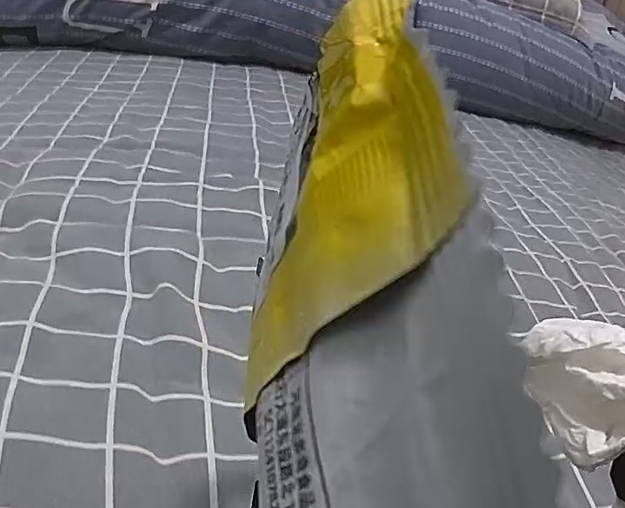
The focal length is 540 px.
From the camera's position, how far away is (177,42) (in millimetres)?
779

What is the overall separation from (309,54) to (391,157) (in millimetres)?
797

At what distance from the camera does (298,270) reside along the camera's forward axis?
0.256 ft

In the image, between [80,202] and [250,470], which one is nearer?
[250,470]

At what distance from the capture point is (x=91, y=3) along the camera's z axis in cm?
72.4

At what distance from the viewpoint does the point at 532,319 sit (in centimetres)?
37.7

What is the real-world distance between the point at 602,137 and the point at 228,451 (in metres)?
1.118

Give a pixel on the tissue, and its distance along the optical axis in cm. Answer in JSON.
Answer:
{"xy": [615, 394], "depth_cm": 13.4}

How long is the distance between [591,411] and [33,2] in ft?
2.944

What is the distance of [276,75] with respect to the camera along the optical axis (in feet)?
2.624

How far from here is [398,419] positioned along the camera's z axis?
0.204ft

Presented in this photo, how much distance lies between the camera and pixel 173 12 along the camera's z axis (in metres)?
0.746

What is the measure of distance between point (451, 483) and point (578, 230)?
59.5 cm

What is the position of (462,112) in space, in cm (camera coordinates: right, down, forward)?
(26.2, -25.9, 90.5)

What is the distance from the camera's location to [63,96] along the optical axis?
23.13 inches

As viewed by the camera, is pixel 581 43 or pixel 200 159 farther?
pixel 581 43

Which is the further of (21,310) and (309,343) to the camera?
(21,310)

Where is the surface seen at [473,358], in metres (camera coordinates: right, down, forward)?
(0.019, 0.012, 0.061)
